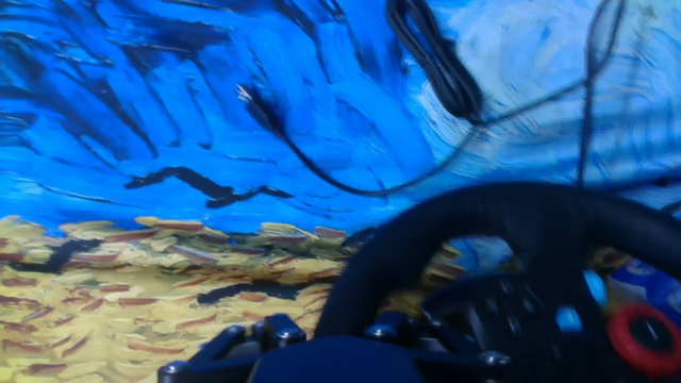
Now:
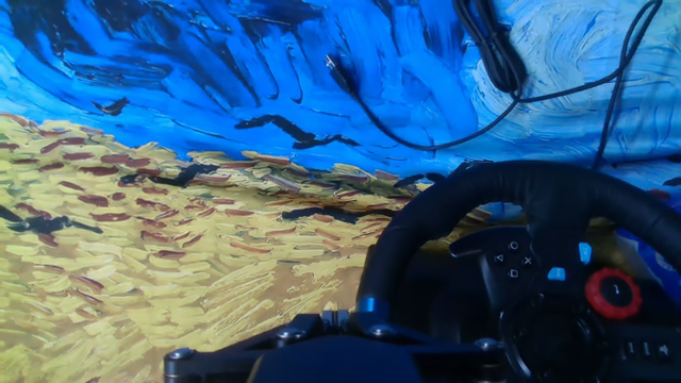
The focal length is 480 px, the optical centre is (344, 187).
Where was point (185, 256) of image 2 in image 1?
[67, 370]
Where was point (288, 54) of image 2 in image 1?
[189, 88]
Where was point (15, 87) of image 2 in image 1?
out of view
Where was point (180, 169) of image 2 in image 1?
[51, 249]
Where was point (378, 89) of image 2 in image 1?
[308, 125]
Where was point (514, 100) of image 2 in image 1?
[472, 126]
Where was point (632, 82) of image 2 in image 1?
[601, 98]
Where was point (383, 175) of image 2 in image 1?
[326, 232]
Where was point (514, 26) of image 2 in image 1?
[459, 39]
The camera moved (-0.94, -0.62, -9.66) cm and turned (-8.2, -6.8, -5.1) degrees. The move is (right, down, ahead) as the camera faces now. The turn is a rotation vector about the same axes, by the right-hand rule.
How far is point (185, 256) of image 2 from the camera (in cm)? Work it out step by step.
In image 1: (67, 370)
Lens distortion: small
With the camera's turn undone = (67, 370) rotated by (8.2, 6.8, 5.1) degrees = (136, 267)
Shift in x = 136 - 185 = -49 px
Pixels from centre = 136 - 344 = -208 px
Depth = (focal length × move right - pixels from centre × move ahead) / shift = (480 × (-0.94) - (-208) × (-9.66)) / (-49) = (-451.2 - 2009.28) / (-49) = -2460.48 / (-49) = 50.2 cm
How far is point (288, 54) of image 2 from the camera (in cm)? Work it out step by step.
In image 1: (189, 88)
Lens distortion: small
With the camera's turn undone = (189, 88) rotated by (8.2, 6.8, 5.1) degrees = (257, 7)
Shift in y = 7 - 54 = -47 px
Pixels from centre = 7 - 187 = -180 px
Depth = (focal length × move down - pixels from centre × move ahead) / shift = (480 × (-0.62) - (-180) × (-9.66)) / (-47) = (-297.6 - 1738.8) / (-47) = -2036.4 / (-47) = 43.3 cm
